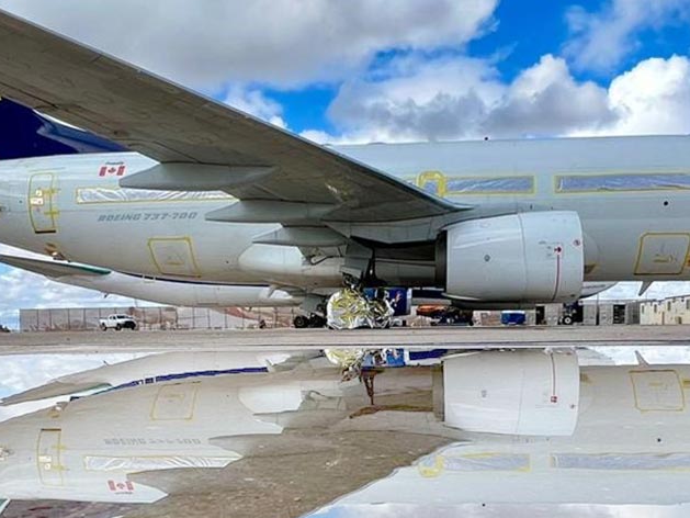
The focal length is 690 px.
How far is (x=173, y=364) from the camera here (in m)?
5.34

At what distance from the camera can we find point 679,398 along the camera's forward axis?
9.54ft

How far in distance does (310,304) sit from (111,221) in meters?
4.52

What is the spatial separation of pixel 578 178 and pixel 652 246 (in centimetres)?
148

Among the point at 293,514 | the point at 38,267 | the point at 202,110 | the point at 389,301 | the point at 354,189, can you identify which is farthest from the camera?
the point at 38,267

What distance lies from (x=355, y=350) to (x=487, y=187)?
4869 mm

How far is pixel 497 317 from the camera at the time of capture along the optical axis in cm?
4666

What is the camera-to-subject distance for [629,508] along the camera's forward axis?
1490mm

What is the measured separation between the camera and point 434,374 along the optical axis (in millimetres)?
4019

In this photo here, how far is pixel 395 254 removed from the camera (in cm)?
1037

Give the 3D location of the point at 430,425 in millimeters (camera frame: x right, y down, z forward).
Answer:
(312, 590, 2495)

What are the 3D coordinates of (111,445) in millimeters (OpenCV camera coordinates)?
(-739, 593, 2425)

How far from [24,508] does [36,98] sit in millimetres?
6306

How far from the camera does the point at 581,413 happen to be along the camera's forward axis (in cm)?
262

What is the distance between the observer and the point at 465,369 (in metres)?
4.21

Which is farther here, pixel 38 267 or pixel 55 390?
pixel 38 267

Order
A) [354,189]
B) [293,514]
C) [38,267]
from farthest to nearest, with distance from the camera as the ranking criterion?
1. [38,267]
2. [354,189]
3. [293,514]

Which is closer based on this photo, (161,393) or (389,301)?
(161,393)

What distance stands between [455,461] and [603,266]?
346 inches

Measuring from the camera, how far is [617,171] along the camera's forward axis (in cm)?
959

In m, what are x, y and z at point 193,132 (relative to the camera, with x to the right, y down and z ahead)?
(-1.56, -1.34, 7.46)

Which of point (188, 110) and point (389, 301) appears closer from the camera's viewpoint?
point (188, 110)

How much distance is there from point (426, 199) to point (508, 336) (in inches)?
81.7
